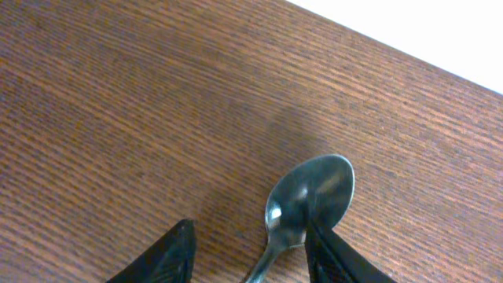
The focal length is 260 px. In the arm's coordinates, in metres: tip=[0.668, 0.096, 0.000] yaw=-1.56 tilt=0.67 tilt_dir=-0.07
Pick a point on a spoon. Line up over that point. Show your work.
Spoon: pixel (310, 196)
Going straight down, the gripper lands at: (249, 230)
Gap right in the picture ≈ 0.023 m
Gap up in the picture ≈ 0.013 m
Picture right, in the arm's axes = (cos(yaw), sin(yaw)) = (cos(-1.56), sin(-1.56)) = (0.011, -1.000)
Picture up, in the arm's axes = (-sin(yaw), cos(yaw)) = (1.000, 0.011)
Move = gap right × picture right + gap up × picture up = 0.023 × (0.011, -1.000) + 0.013 × (1.000, 0.011) = (0.013, -0.023) m
Goal = tip + move = (0.668, 0.096) + (0.013, -0.023) = (0.681, 0.073) m
Length of the move = √(0.013² + (-0.023)²) = 0.026 m
Already lined up (within 0.02 m)? 0.026 ≥ 0.02, so no
